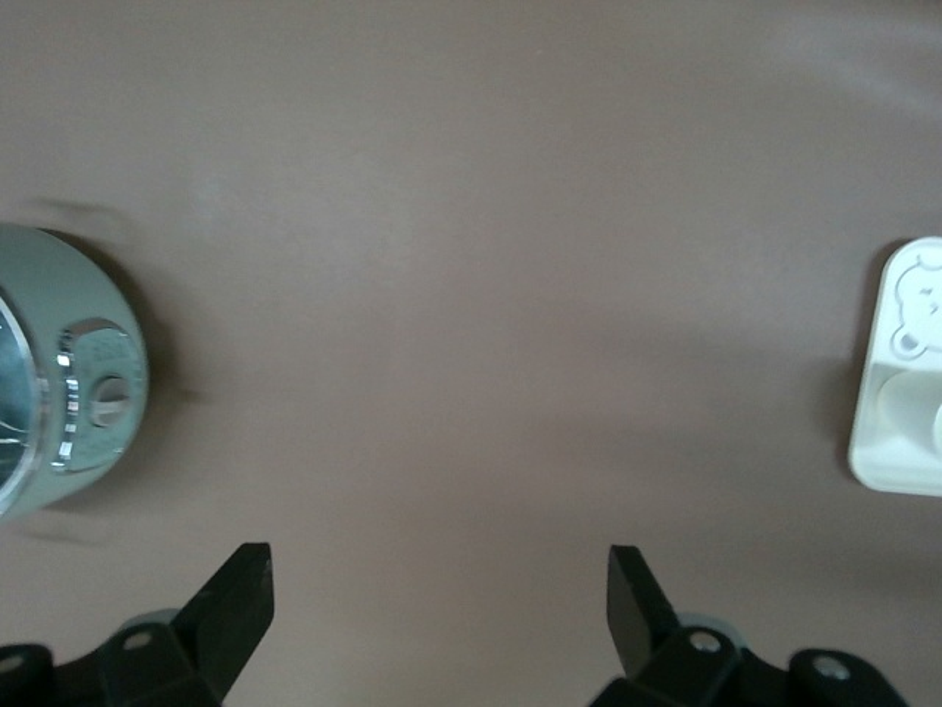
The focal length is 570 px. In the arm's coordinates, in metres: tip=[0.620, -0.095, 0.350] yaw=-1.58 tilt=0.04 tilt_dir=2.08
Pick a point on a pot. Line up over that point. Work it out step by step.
Pot: pixel (59, 324)
Spot straight below the gripper: (478, 387)
Error right in the image ≈ -0.301 m
Error up in the image ≈ 0.065 m
Image right, in the arm's axes = (cos(yaw), sin(yaw)) = (cos(-1.58), sin(-1.58)) = (-0.009, -1.000)
Image up, in the arm's axes = (-sin(yaw), cos(yaw)) = (1.000, -0.009)
Move = error right * image right + error up * image up = -0.301 * (-0.009, -1.000) + 0.065 * (1.000, -0.009) = (0.068, 0.300) m
New position = tip + move = (0.620, -0.095) + (0.068, 0.300) = (0.688, 0.205) m
Length of the move = sqrt(0.068^2 + 0.300^2) = 0.308 m
Already lined up (within 0.02 m)? 0.308 >= 0.02, so no
